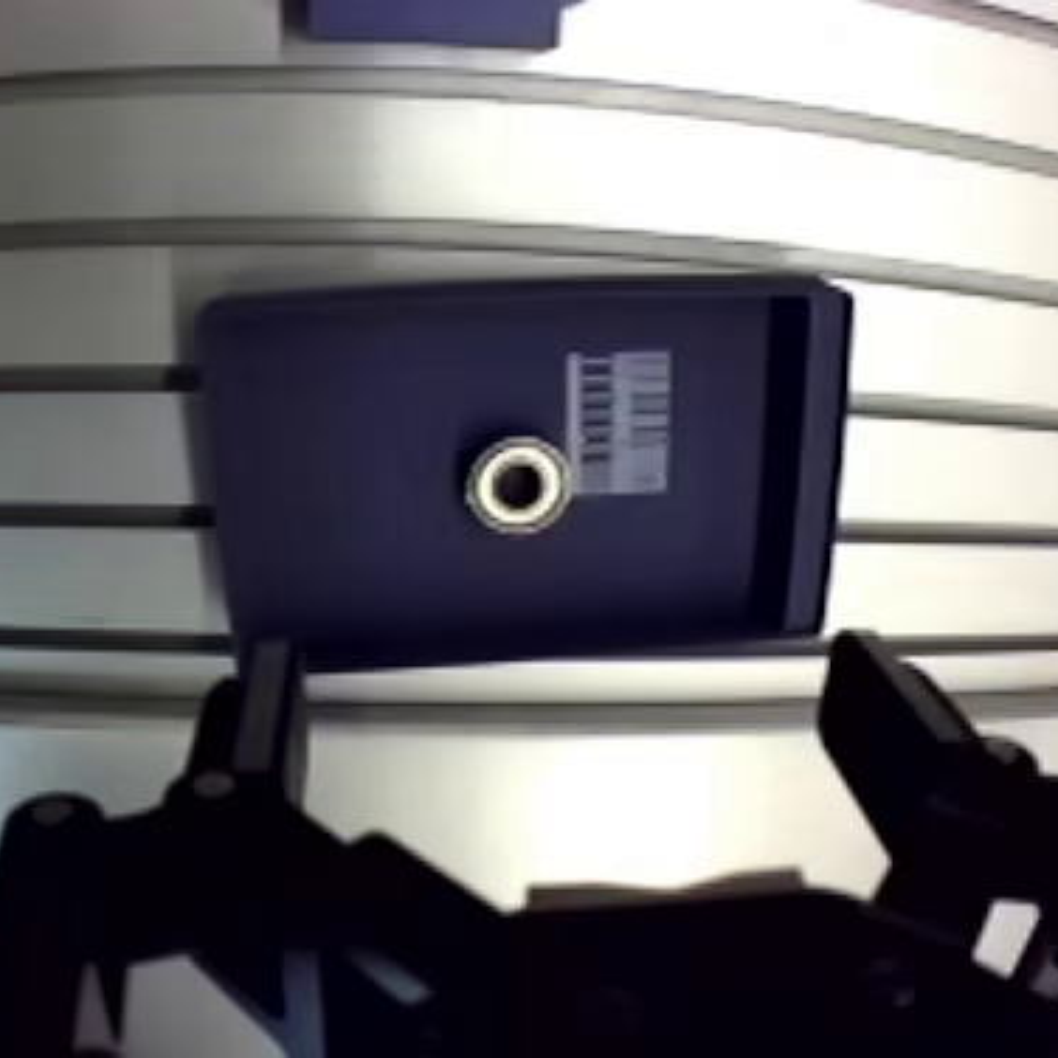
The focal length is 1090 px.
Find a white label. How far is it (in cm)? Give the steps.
Location: (612, 384)
Edge pixels: (566, 422), (671, 422)
Size in pixels = 671 - 566 = 105 px
Real size ≈ 3.7 cm
Depth = focal length × real size / size in pixels = 1090 × 3.7 / 105 = 38.4 cm
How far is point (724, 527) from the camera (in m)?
0.38
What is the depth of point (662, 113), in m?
0.33
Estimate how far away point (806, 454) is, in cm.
34.2
